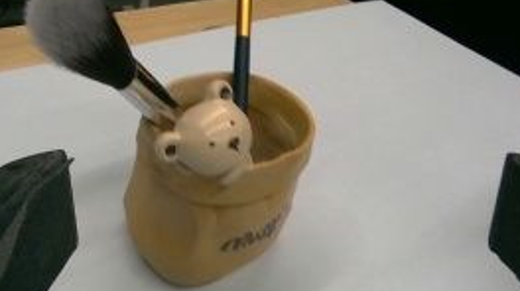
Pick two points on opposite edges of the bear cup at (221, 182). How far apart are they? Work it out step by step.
Real span: about 9.3 cm
Edges: (126, 220), (309, 148)
Span in pixels = sqrt((309 - 126)^2 + (220 - 148)^2) = 197 px
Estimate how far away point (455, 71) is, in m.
0.449
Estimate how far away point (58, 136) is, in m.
0.269
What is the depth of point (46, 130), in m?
0.270
